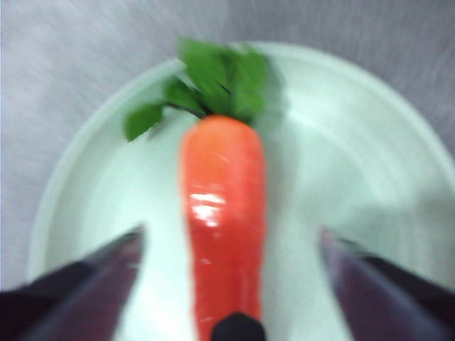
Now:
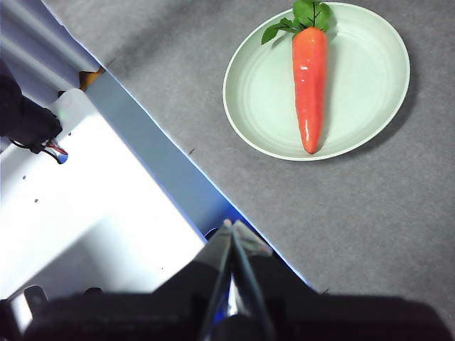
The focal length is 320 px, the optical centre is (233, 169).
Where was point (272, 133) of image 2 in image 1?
out of view
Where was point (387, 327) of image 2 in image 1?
on the gripper
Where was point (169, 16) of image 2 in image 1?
out of view
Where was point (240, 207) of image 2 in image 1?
out of view
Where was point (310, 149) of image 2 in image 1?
out of view
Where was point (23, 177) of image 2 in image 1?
out of view
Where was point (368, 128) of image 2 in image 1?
out of view
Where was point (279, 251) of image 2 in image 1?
out of view
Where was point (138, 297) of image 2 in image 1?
on the gripper
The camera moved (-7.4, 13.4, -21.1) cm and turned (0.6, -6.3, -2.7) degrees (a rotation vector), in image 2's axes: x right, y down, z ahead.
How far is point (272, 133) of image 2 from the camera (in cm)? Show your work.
Same point in image 1: out of view, so can't triangulate
Estimated depth ≈ 36.4 cm
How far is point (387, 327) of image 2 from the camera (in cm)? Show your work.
Same point in image 1: it moves with the camera, so can't triangulate
Estimated depth ≈ 5.4 cm
